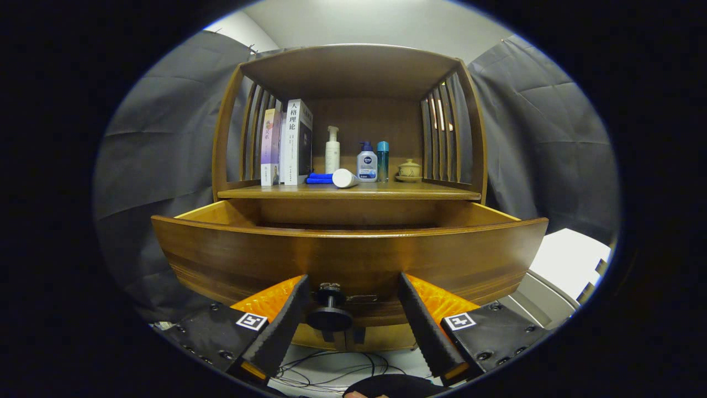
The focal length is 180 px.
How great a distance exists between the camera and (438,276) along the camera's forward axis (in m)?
0.14

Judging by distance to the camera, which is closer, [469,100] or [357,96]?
[469,100]

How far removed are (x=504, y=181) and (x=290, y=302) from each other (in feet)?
3.62

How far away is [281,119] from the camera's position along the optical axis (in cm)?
41.4

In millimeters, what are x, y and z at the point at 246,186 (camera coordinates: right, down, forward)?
(-283, -60, 397)

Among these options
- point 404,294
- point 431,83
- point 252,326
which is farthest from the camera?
point 431,83

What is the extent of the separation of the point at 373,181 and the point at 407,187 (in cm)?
15.8

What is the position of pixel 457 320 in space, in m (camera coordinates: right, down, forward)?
(0.049, 0.064, 0.061)

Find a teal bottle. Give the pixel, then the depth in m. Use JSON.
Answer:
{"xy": [383, 160], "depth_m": 0.524}

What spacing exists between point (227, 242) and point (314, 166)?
0.51 m

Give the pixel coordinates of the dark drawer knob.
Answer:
(330,309)

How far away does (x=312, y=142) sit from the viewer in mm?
589

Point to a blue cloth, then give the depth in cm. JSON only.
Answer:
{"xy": [319, 177], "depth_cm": 46.4}

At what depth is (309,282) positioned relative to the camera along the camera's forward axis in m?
0.14

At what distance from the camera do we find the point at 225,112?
0.25 meters

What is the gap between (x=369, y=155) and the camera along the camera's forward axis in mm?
508

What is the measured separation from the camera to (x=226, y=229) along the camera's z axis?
12.9 centimetres

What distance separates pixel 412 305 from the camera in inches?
3.86

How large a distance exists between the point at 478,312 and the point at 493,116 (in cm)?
136.5
